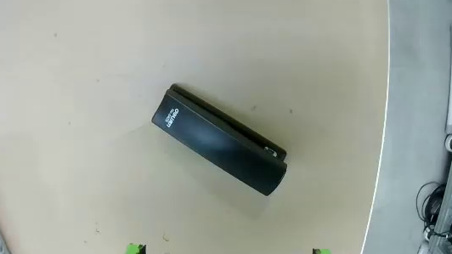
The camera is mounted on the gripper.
How long does the black stapler measure from end to end?
a: 4.3 inches
b: 6.5 inches
c: 14.4 inches
d: 9.7 inches
a
Tell me the distance from the camera to the black stapler.
a: 16.0 inches
b: 9.1 inches
c: 2.9 inches
d: 5.1 inches
b
